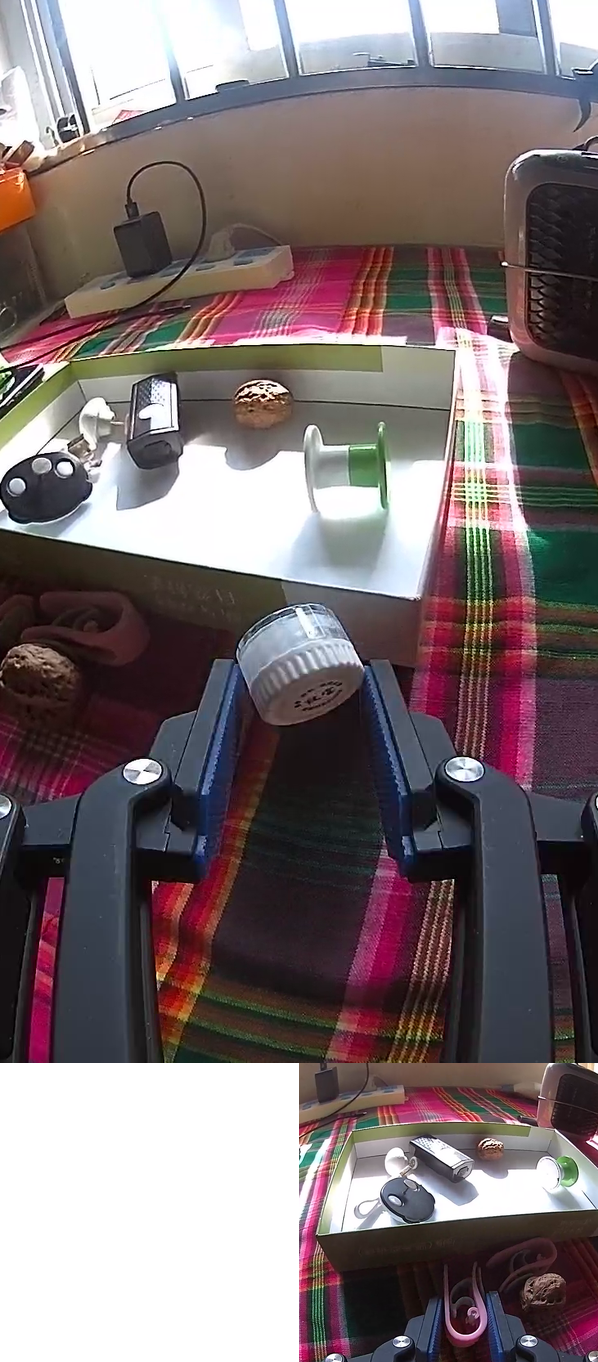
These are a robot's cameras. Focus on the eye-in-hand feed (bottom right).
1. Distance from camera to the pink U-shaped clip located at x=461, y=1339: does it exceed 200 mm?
No.
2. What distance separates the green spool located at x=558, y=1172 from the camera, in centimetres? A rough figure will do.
19 cm.
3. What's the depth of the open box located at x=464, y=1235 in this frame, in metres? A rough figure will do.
0.13 m.
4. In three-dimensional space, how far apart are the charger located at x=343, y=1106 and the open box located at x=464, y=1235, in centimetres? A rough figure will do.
37 cm.
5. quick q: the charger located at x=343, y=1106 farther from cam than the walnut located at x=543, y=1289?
Yes.
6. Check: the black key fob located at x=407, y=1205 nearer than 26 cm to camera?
Yes.
